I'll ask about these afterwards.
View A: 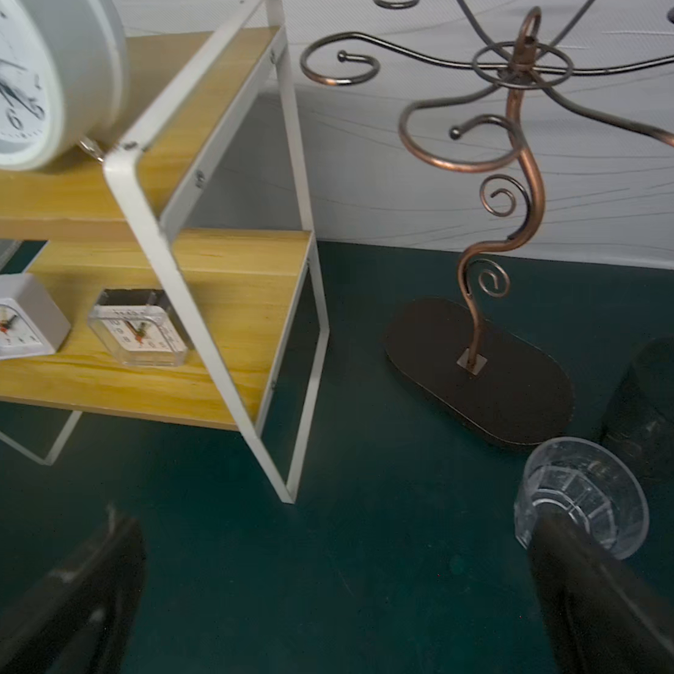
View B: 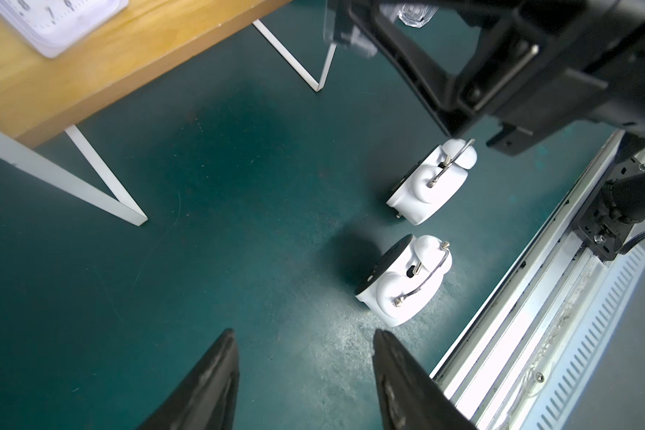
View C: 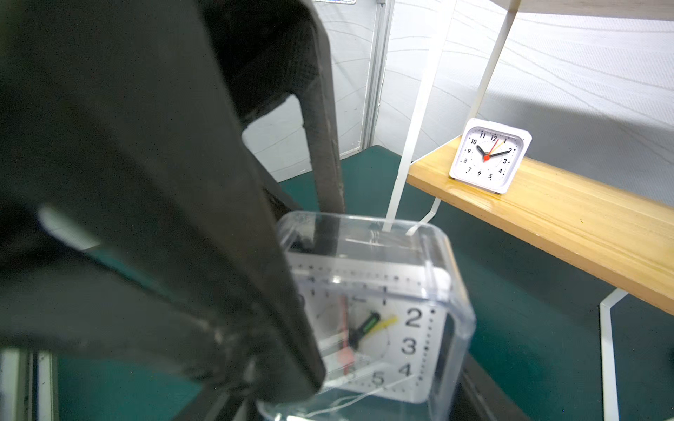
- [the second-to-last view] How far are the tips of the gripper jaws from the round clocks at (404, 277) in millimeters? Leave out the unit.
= 142
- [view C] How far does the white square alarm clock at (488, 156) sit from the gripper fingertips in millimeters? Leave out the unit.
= 229
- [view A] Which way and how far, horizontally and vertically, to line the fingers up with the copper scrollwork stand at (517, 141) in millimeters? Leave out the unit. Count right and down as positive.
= [118, -59]
